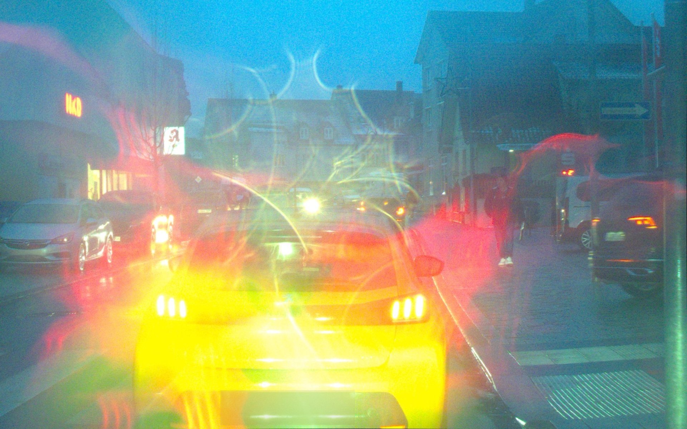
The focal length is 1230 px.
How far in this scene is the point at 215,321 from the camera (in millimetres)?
6035

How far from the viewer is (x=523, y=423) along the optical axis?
823cm

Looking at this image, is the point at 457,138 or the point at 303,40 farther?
the point at 457,138

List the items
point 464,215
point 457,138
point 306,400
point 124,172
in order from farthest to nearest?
1. point 457,138
2. point 464,215
3. point 124,172
4. point 306,400

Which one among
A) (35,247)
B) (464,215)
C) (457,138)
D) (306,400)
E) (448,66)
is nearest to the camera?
(306,400)

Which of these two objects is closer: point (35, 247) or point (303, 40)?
point (303, 40)

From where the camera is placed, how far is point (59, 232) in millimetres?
23934

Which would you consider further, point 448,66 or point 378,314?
point 448,66

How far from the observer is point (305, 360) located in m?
6.02

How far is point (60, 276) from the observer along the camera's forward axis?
2365cm

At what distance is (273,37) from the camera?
19.8ft

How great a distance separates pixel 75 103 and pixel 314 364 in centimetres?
3311

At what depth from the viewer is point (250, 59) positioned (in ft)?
19.5

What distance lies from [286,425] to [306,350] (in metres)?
0.37

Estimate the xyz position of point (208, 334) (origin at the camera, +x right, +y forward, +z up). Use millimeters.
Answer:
(-664, 6117, -617)

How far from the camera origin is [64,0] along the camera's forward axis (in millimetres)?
69669

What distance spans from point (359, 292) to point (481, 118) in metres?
56.0

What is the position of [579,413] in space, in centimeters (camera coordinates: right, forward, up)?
(165, 848, -139)

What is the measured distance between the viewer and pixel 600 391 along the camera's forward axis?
9.34 metres

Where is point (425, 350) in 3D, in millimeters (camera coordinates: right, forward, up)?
(420, 6141, -700)

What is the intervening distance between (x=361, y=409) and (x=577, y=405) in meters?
3.27

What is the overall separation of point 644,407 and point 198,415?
368 centimetres

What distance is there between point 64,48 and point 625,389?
63.4 meters
